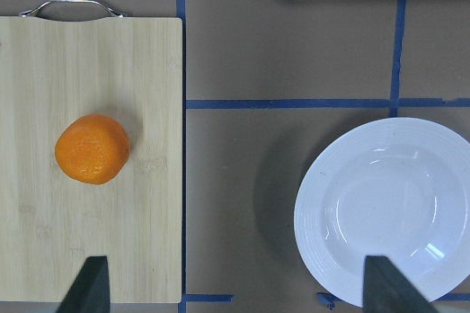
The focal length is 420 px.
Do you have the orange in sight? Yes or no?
Yes.
